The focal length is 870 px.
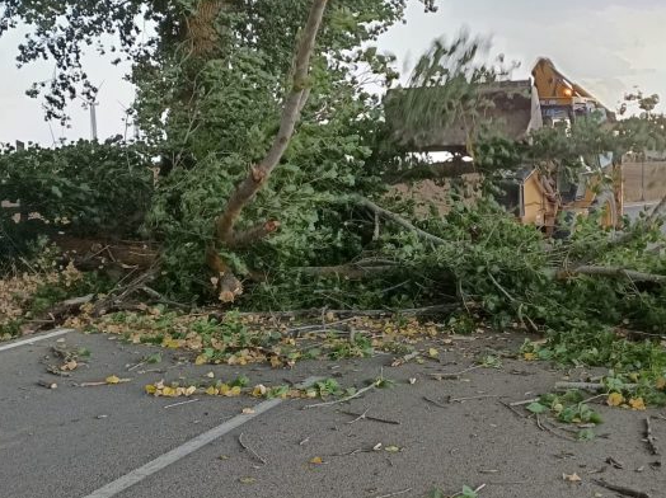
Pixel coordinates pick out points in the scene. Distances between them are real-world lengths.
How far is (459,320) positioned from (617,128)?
2967 mm

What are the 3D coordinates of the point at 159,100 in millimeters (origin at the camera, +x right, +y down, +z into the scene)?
(-2216, -1918, 11758)

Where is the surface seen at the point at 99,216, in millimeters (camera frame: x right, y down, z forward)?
(-3531, -489, 13963)

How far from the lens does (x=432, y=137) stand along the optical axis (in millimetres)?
10771

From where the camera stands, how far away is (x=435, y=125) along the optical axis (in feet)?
34.8

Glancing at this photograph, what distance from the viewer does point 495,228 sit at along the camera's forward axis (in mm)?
9591

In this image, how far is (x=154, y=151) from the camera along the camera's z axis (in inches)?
475

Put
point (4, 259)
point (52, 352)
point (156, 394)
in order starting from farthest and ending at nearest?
point (4, 259)
point (52, 352)
point (156, 394)

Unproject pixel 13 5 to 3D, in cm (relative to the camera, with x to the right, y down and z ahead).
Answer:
(-531, -408, 1557)

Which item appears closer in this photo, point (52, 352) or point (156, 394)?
point (156, 394)

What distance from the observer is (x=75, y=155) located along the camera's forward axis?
48.8 ft

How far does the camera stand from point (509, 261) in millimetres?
8894

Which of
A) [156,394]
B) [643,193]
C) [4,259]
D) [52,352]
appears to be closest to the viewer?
[156,394]

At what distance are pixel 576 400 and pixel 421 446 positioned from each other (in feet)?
4.63

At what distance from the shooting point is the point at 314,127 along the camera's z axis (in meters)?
9.54

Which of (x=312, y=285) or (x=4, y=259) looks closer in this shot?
(x=312, y=285)

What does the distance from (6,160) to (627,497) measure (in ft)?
43.1

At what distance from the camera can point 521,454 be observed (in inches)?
199

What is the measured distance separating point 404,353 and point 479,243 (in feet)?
7.37

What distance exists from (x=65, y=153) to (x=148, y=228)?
181 inches

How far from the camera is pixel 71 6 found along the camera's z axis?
15.2 metres

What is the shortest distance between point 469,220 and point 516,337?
1.89 metres

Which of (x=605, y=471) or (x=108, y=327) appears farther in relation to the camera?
(x=108, y=327)
